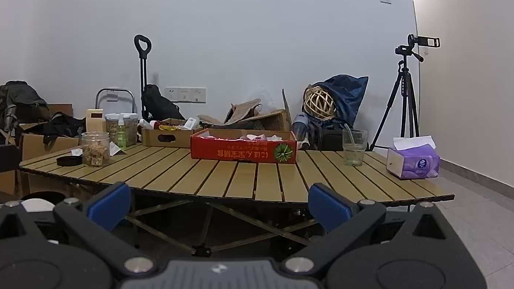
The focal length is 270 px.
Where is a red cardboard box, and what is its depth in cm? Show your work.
Location: (229, 146)
Edges: (190, 144), (296, 147)
Size in pixels = √((296 - 190)² + (147 - 144)²) = 106 px
True size ≈ 31.9 cm
Depth = focal length · true size / size in pixels = 270 · 31.9 / 106 = 81.3 cm
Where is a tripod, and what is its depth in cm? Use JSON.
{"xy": [404, 78], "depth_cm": 116.2}
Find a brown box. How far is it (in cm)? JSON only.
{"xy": [155, 137], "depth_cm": 103.4}
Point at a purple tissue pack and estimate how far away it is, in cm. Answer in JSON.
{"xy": [417, 162], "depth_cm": 56.1}
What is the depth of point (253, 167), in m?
0.755
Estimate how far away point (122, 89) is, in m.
1.674
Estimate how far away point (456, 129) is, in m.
1.842
